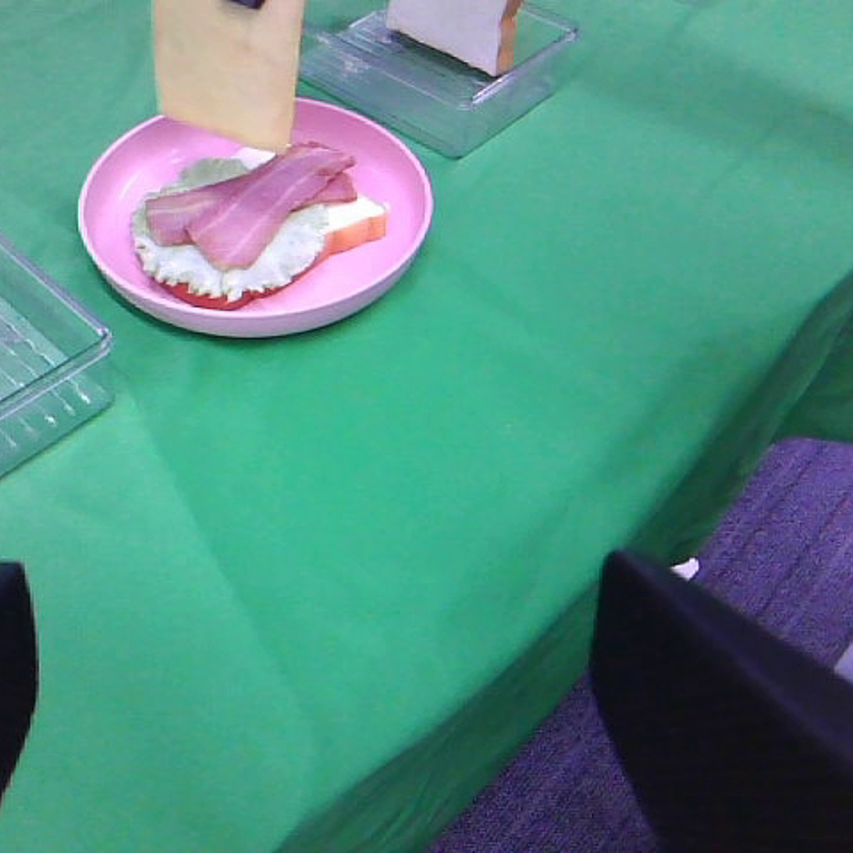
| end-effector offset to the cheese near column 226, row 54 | 3.6 centimetres to the left / 7.2 centimetres up / 36.1 centimetres forward |
